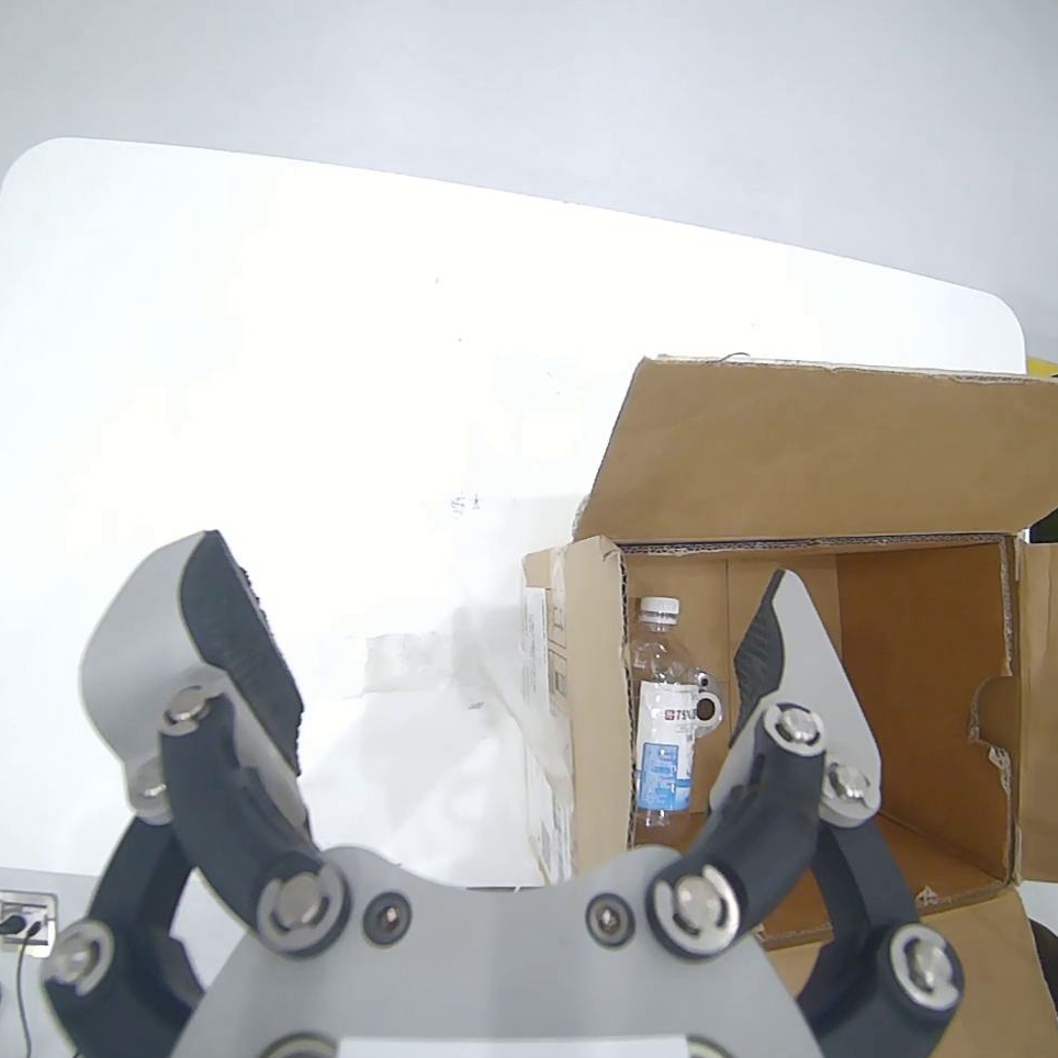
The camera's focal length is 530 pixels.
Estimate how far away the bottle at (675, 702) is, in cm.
42.1
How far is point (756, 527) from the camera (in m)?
0.29
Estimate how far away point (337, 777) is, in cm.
41.6
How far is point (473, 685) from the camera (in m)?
0.44
